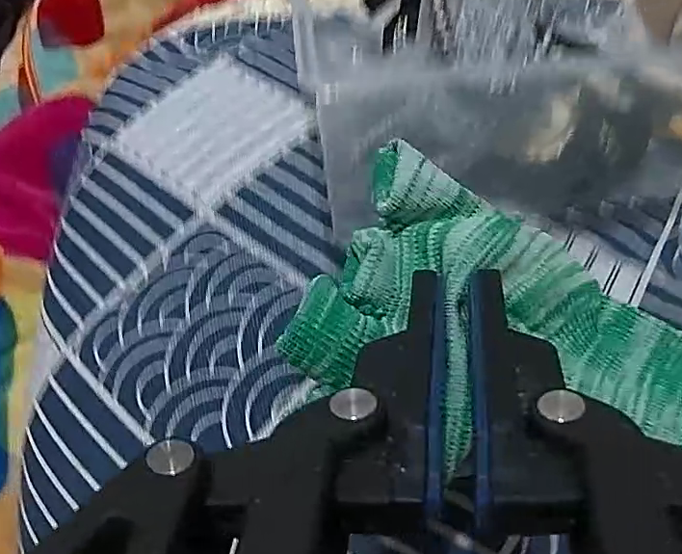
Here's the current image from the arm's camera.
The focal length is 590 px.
Any box in view?
Answer:
Yes.
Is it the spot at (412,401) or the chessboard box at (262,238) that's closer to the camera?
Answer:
There isn't a chessboard box in this view.
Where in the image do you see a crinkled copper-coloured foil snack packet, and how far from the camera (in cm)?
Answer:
I don't see a crinkled copper-coloured foil snack packet.
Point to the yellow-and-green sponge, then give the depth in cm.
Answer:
The camera can't see the yellow-and-green sponge from here.
What depth does the camera see the green knitted cloth at (557,289) at? No need to be exact.
Answer:
12 centimeters.
